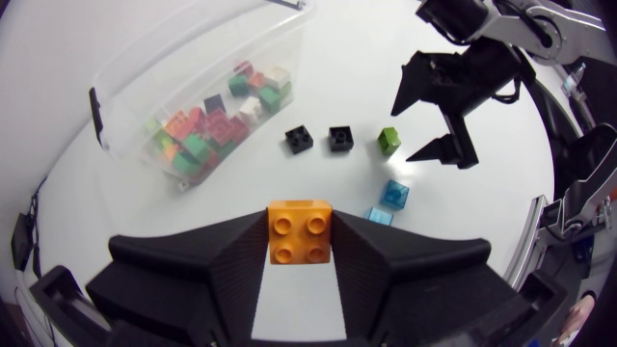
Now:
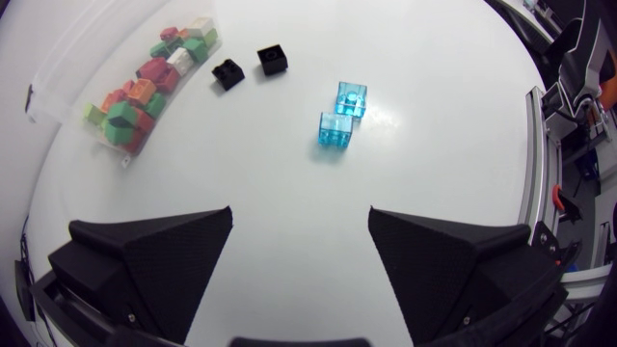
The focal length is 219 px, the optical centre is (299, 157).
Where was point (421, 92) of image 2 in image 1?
[447, 195]
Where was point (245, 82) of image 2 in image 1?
[312, 150]
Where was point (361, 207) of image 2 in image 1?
hidden
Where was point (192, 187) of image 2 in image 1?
hidden
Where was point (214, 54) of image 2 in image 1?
[286, 108]
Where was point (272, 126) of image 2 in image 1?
[328, 201]
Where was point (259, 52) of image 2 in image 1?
[331, 129]
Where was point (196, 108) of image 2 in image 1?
[263, 161]
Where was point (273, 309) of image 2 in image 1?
[294, 335]
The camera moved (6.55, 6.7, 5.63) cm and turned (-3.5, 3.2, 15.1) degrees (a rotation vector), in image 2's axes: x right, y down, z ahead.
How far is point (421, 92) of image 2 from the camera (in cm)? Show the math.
Same point in image 1: (447, 195)
Lens distortion: too large to triangulate
Estimated depth ≈ 24.6 cm
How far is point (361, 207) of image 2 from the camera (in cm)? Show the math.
Same point in image 1: hidden, so can't triangulate
Estimated depth ≈ 20.3 cm
